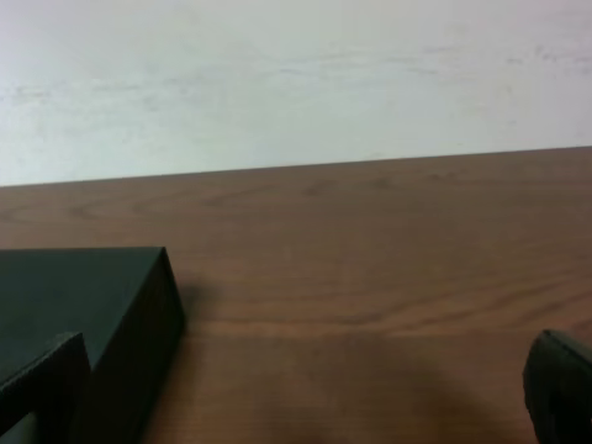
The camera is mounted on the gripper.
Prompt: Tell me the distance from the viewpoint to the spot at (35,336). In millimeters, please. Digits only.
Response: 229

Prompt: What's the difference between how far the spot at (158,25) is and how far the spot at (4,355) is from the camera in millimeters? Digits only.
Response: 304

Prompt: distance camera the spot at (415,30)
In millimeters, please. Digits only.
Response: 527

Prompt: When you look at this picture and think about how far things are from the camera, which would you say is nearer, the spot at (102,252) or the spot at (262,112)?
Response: spot at (102,252)

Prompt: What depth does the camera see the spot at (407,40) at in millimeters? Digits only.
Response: 533

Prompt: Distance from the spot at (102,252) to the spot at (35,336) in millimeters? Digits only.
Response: 81

